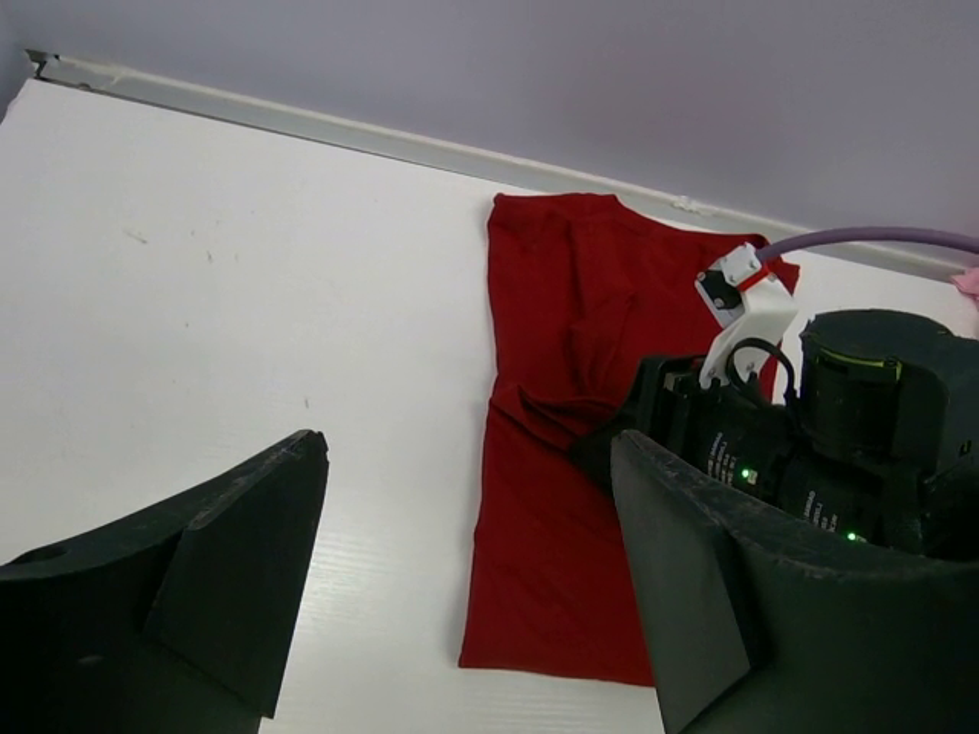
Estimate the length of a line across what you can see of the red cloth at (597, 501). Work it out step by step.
True size ≈ 39.3 cm
Edges: (580, 676), (628, 209)
Apparent size = √((628 - 580)² + (676 - 209)²) = 469 px
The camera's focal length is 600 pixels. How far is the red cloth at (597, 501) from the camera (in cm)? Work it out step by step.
Distance = focal length × true size / apparent size = 600 × 39.3 / 469 = 50.3 cm
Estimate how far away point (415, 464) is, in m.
0.43
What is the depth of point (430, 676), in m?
0.38
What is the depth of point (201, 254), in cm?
46.2
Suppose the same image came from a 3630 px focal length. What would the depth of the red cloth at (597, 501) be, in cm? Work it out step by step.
Distance = focal length × true size / apparent size = 3630 × 39.3 / 469 = 304.2 cm
